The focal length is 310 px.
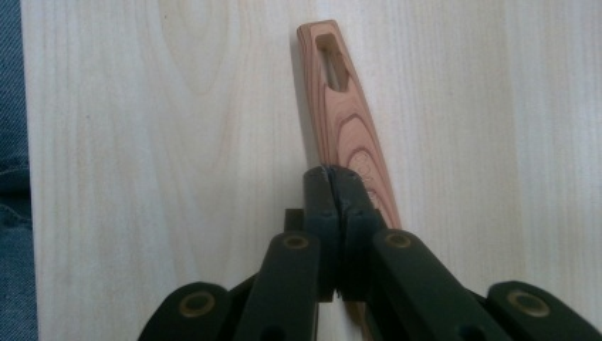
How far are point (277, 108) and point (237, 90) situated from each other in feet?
0.057

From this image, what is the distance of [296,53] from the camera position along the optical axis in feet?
0.408

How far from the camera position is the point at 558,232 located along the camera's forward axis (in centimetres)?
13.4

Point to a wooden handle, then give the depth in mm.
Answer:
(344, 107), 108 mm

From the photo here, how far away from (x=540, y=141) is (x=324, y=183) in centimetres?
10.8

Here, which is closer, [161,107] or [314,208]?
[314,208]

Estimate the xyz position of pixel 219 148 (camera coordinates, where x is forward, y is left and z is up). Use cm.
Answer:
(12.2, 3.2, 0.9)

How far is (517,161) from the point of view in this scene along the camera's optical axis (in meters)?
0.133

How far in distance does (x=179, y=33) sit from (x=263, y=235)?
86 millimetres

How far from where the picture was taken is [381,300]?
66 mm

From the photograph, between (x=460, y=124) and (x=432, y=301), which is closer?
(x=432, y=301)

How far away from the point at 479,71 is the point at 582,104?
50 mm

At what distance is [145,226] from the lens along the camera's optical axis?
0.119 meters

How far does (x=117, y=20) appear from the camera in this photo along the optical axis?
11.8 centimetres

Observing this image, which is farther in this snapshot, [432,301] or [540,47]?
[540,47]

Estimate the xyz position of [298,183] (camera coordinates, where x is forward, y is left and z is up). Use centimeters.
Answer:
(12.5, 0.1, -0.6)

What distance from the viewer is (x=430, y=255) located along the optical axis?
6.6cm

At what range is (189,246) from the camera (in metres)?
0.121
